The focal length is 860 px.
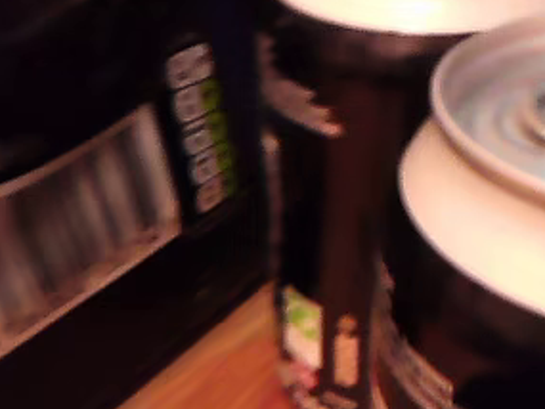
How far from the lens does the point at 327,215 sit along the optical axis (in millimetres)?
167

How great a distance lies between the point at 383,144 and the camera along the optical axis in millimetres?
153

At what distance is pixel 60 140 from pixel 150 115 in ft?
0.086

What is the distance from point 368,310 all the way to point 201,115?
0.071 meters

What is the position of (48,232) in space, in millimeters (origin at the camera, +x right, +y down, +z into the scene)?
(-47, 6, 184)

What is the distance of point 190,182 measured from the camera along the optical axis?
217 millimetres

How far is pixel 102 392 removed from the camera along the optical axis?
210mm

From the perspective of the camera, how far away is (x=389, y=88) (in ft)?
0.484

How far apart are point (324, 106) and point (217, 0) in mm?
70

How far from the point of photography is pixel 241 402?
0.715ft

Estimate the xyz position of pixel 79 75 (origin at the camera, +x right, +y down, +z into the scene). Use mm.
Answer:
(-39, -26, 183)

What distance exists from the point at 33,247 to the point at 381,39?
3.34 inches

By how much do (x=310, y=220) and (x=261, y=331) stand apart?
0.079 meters

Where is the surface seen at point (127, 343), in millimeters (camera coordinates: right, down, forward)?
(-36, 34, 213)

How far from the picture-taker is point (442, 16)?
0.143m

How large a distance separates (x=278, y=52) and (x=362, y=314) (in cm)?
5.4

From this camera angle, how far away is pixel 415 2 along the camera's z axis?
0.144 m

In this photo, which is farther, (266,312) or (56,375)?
(266,312)

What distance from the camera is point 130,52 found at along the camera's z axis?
19.4cm
